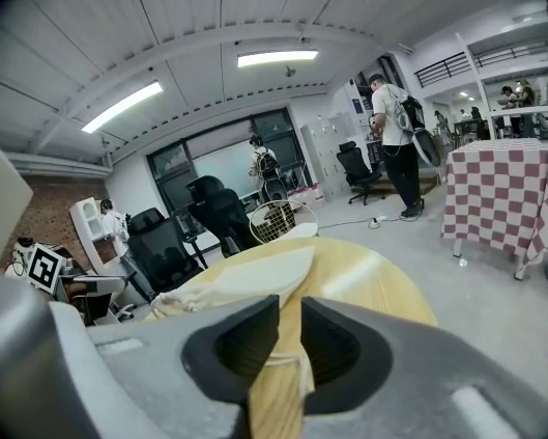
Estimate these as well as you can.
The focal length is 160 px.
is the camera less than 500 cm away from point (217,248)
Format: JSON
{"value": true}
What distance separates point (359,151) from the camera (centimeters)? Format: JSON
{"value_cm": 260}
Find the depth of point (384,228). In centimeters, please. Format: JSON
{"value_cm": 157}
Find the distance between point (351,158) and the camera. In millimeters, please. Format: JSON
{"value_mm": 2558}
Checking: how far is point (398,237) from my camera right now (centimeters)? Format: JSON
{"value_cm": 133}
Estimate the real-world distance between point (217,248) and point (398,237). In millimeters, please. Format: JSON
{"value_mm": 3519}
